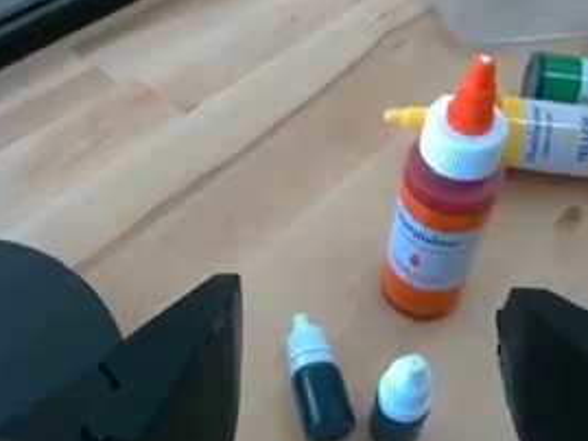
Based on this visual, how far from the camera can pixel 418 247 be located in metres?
0.28

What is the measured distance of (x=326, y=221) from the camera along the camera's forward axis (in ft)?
1.14

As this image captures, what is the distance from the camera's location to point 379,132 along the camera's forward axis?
1.274 ft

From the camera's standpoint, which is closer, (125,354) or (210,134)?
(125,354)

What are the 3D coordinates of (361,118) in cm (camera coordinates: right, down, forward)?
(3.8, -5.7, 39.5)

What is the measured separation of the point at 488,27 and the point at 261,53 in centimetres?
14.3

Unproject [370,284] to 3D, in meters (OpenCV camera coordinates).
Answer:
(0.035, 0.029, 0.324)

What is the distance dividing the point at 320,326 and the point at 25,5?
26.1 centimetres

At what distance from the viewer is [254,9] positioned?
1.495 feet

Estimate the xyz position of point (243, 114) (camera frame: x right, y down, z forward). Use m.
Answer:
(-0.028, -0.059, 0.391)

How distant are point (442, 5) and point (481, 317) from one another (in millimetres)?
225

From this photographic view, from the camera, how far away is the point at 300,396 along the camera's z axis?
0.27 metres

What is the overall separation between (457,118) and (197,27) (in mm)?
247

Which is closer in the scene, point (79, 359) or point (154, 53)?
point (79, 359)

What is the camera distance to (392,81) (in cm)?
41.6

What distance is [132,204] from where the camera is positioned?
34.7cm

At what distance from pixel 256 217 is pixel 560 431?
267 mm

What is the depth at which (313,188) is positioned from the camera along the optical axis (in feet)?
1.18

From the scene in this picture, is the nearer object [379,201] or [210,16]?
[379,201]

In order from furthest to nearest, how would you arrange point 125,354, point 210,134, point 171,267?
point 210,134 > point 171,267 > point 125,354

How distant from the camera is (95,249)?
1.078 ft

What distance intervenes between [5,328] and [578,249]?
25.8 cm

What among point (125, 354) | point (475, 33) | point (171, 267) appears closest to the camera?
point (125, 354)
